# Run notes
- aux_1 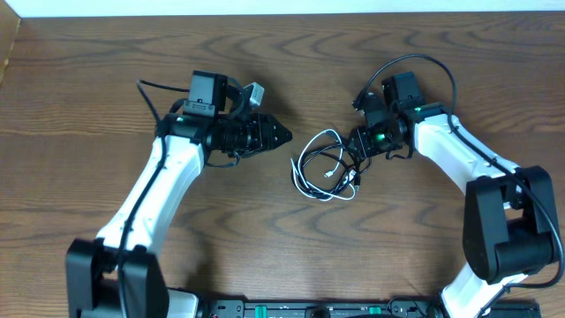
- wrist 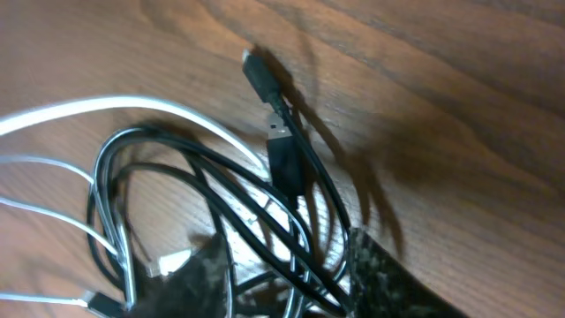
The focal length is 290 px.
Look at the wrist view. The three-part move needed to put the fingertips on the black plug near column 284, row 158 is 0.002 metres right, 0.016 metres up and 0.047 metres forward.
